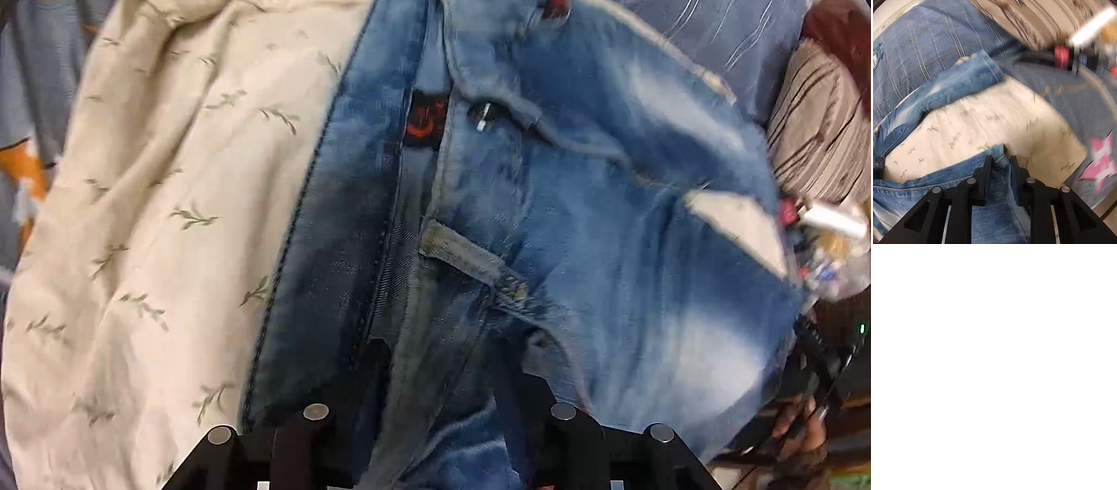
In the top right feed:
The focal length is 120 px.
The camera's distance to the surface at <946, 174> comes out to 115 millimeters.
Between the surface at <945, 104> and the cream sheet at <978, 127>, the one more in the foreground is the cream sheet at <978, 127>.
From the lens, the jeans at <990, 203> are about 90 millimeters away.
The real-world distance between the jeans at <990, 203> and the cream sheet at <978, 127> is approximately 91 millimeters.
